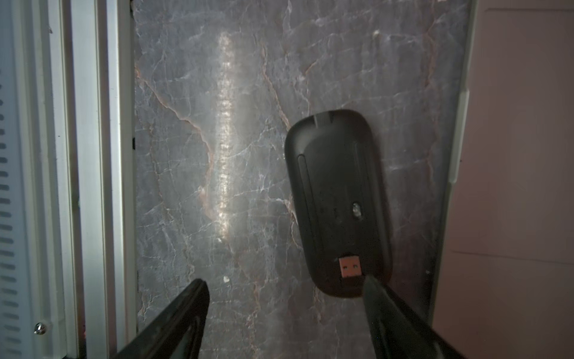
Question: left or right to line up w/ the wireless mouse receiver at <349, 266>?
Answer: right

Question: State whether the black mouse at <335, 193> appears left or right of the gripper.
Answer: Right, judging by the image.

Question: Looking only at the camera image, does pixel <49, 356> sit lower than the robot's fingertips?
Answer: Yes.

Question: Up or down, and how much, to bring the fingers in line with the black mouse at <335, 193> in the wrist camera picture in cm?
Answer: That's 2.5 cm up, gripper frame.

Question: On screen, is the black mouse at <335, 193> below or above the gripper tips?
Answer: In the picture, the black mouse at <335, 193> is above the gripper tips.

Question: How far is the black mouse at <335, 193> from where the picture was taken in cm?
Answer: The camera is 12.1 cm from the black mouse at <335, 193>.

